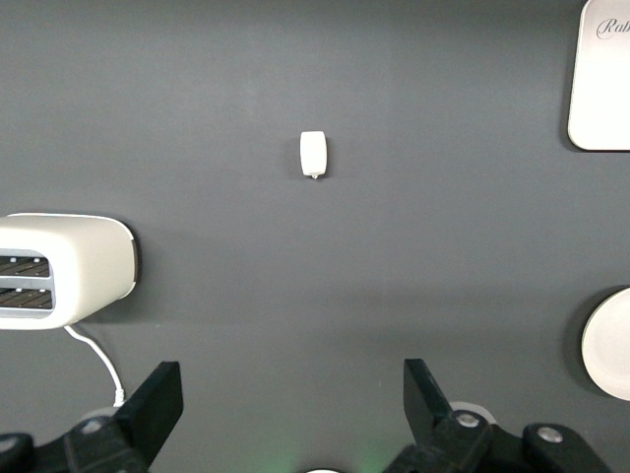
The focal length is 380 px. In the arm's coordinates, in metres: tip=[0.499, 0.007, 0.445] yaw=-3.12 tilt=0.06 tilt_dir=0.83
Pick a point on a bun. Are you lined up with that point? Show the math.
Bun: pixel (312, 154)
Spot straight below the gripper: (323, 242)
Gap right in the image ≈ -0.013 m
Gap up in the image ≈ 0.134 m
Image right, in the arm's axes = (cos(yaw), sin(yaw)) = (cos(-3.12), sin(-3.12)) = (-1.000, -0.022)
Image up, in the arm's axes = (-sin(yaw), cos(yaw)) = (0.022, -1.000)
Move = gap right * image right + gap up * image up = -0.013 * (-1.000, -0.022) + 0.134 * (0.022, -1.000) = (0.016, -0.134) m
Goal = tip + move = (0.499, 0.007) + (0.016, -0.134) = (0.515, -0.127) m
Distance to move = sqrt(0.016^2 + (-0.134)^2) = 0.135 m
Lined up (within 0.02 m)? 0.135 >= 0.02, so no
